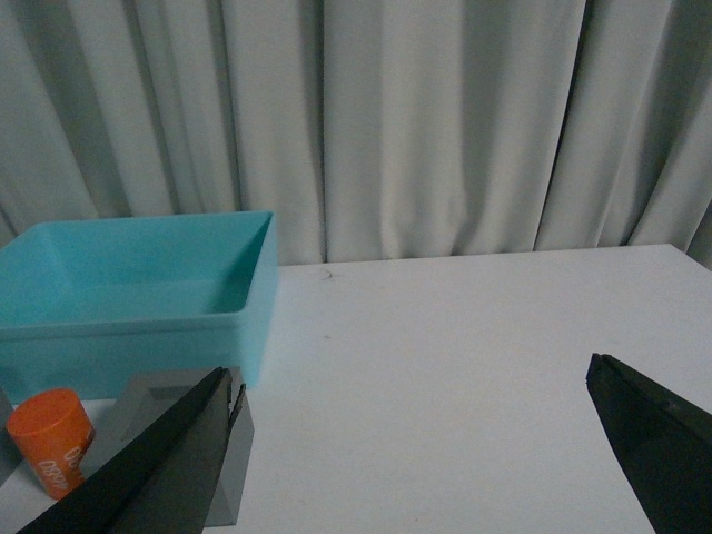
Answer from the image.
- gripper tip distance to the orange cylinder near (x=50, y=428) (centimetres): 34.1
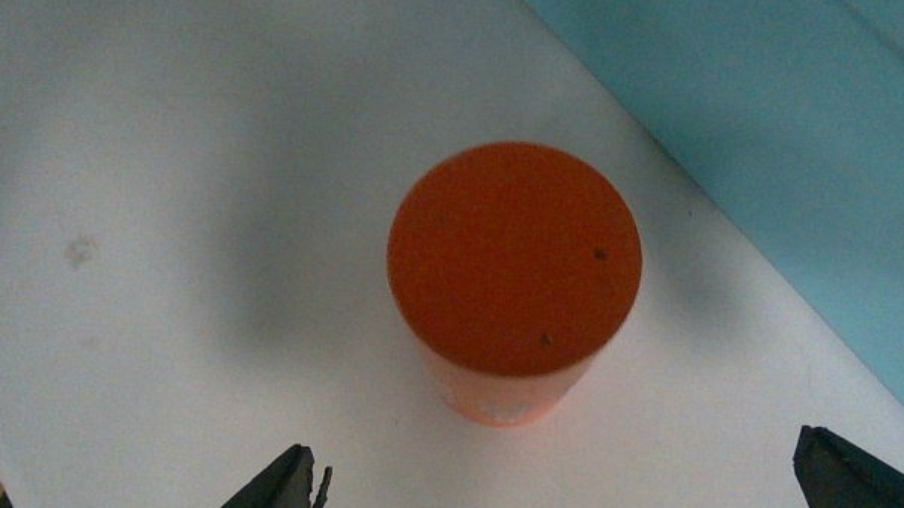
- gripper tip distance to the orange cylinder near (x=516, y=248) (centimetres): 3.5
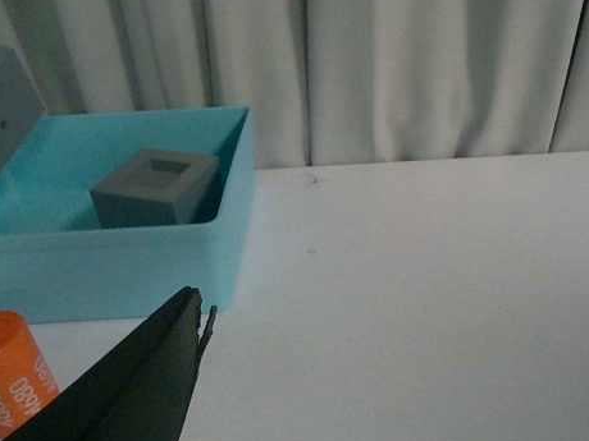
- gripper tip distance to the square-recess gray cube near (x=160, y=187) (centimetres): 43.9
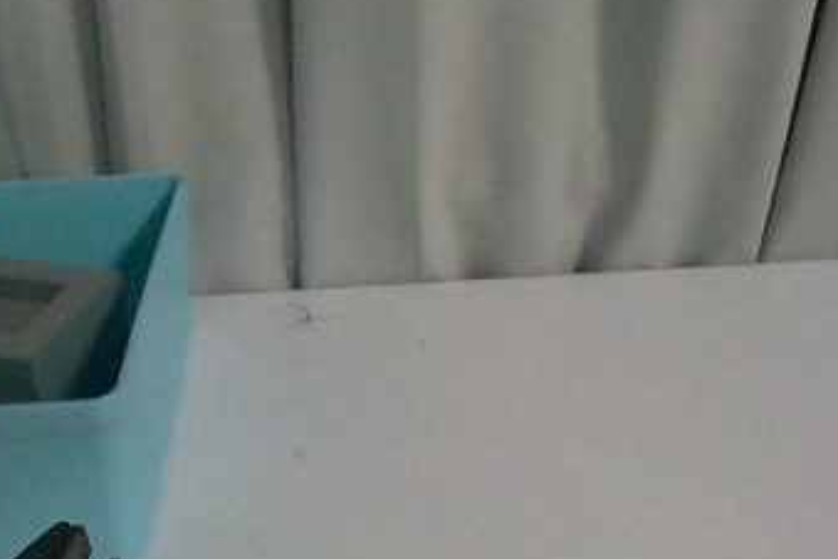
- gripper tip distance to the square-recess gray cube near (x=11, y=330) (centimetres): 43.5
